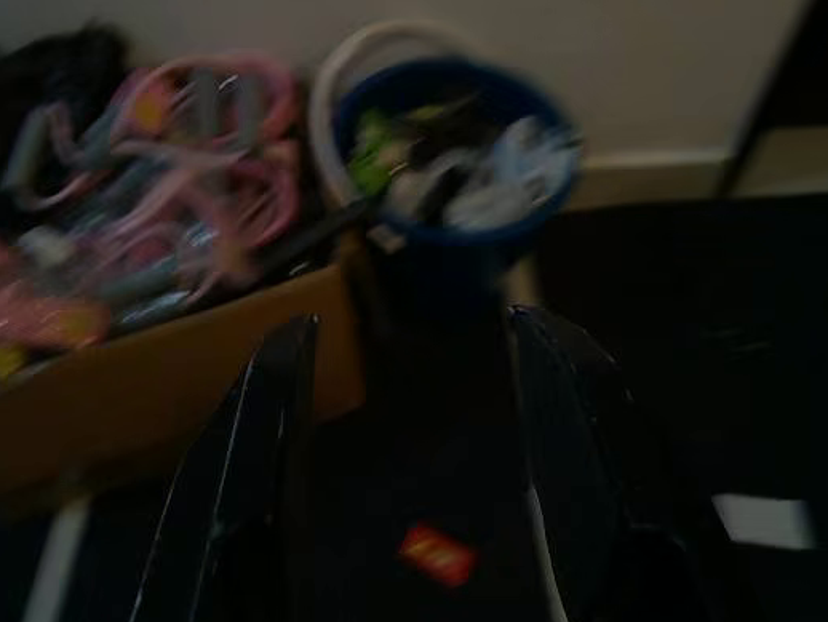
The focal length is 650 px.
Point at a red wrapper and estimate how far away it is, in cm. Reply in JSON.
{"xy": [433, 554], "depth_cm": 77.3}
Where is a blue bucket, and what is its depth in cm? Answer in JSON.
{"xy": [454, 183], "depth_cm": 77.8}
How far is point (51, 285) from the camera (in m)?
0.64
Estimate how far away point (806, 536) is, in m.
0.75
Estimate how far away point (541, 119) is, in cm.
82.5
